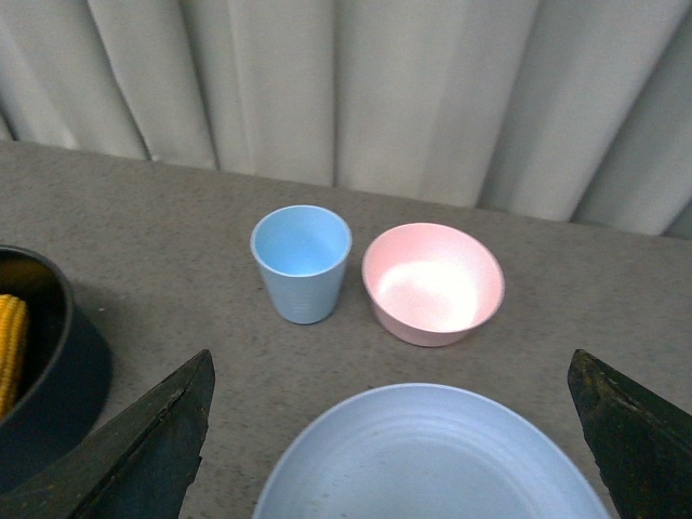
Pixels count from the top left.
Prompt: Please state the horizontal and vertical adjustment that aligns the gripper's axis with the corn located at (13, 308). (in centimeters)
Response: It's 27.1 cm to the left and 12.9 cm down.

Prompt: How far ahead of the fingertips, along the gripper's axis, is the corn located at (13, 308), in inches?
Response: 7.8 in.

